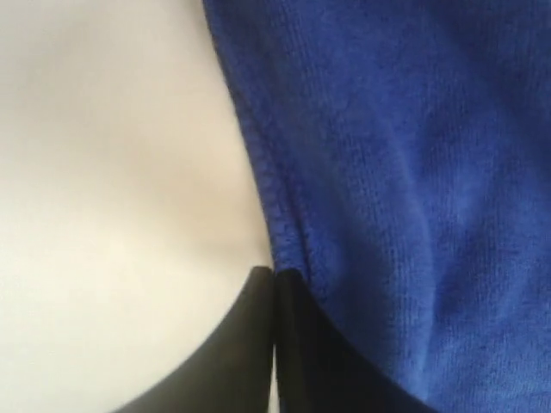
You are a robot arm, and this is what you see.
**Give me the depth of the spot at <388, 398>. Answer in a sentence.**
I'd say 6.2 centimeters.

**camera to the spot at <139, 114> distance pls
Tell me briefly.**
13.0 centimeters, roughly.

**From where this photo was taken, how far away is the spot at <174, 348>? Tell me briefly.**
Depth: 15.1 centimeters.

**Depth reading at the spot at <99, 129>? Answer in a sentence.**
That's 13.1 centimeters.

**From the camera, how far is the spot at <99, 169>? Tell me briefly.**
Approximately 13.4 centimeters.

